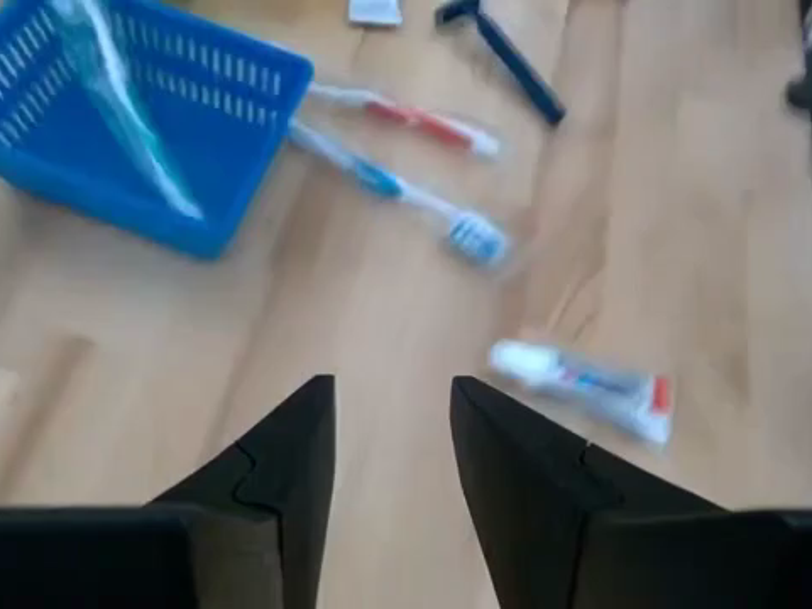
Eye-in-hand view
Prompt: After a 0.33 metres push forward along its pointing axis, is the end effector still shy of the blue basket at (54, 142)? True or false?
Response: false

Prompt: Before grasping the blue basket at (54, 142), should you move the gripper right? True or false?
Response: false

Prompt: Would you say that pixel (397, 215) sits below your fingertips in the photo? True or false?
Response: false

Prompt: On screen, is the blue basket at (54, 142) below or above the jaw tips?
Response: above

